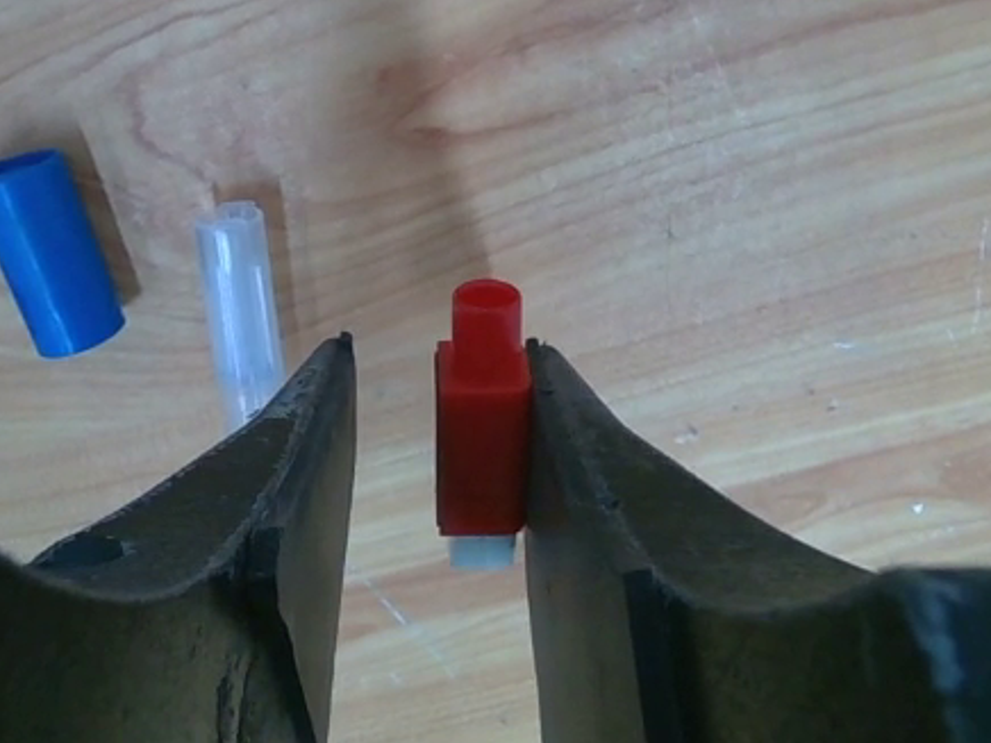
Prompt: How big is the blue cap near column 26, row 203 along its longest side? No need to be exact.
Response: 3 cm

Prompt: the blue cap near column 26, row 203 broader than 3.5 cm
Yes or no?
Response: no

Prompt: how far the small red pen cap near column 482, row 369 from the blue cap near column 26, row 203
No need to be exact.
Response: 8 cm

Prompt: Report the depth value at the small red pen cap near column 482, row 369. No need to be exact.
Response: 13 cm

